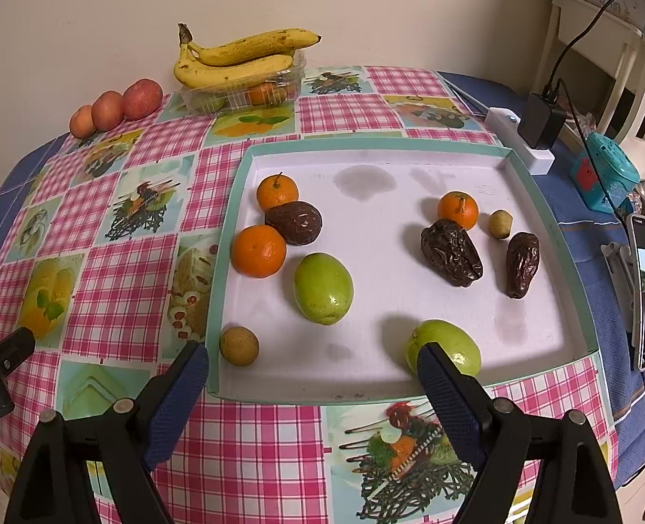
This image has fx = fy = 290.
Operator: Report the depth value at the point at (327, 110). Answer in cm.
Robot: 34.9 centimetres
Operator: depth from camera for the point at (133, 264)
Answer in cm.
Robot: 23.8 centimetres
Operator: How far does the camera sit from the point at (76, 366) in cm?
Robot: 18.1 centimetres
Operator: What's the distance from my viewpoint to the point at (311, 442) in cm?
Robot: 16.0 centimetres
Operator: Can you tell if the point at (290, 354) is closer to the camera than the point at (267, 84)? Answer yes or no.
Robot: yes
